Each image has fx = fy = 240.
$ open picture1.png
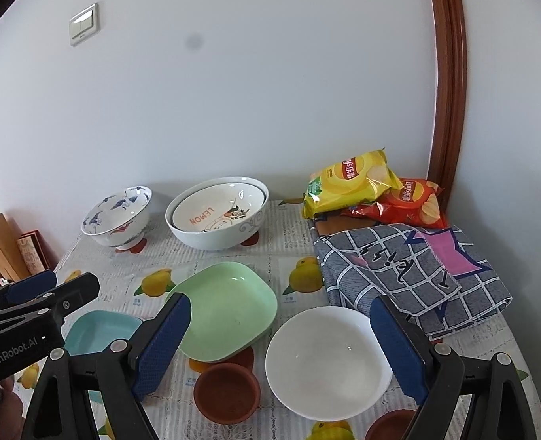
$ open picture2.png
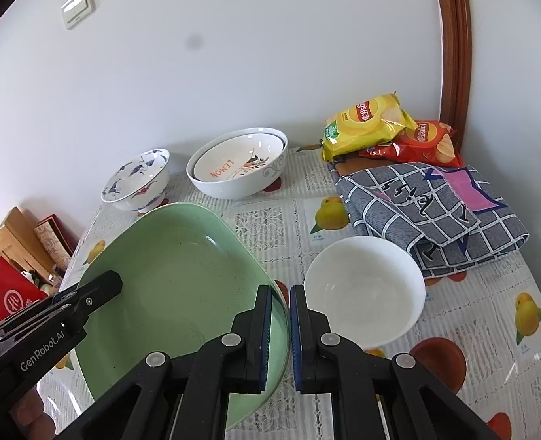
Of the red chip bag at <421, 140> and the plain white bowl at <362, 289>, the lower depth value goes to the plain white bowl.
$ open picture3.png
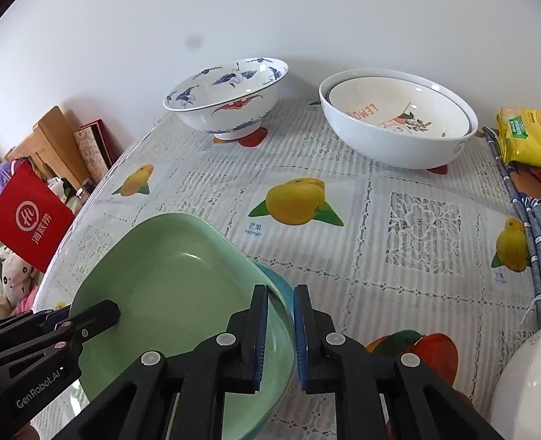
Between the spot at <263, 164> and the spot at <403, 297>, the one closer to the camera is the spot at <403, 297>.
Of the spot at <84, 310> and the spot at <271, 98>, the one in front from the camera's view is the spot at <84, 310>.
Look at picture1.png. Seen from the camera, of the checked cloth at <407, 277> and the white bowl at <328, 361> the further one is the checked cloth.
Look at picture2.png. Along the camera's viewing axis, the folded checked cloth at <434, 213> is 28.7 cm out.
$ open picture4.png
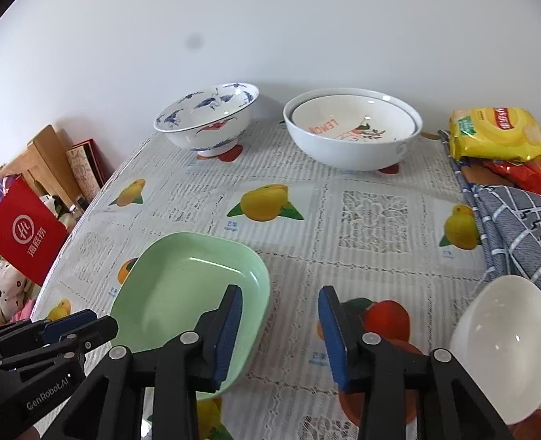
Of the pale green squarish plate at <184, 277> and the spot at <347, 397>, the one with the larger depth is the pale green squarish plate at <184, 277>.
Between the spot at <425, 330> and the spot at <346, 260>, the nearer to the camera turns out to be the spot at <425, 330>.
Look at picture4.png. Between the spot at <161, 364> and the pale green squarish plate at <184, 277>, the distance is 17.7 cm.
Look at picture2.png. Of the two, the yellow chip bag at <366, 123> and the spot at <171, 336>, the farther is the yellow chip bag at <366, 123>.
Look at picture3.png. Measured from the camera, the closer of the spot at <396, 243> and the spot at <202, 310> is the spot at <202, 310>.
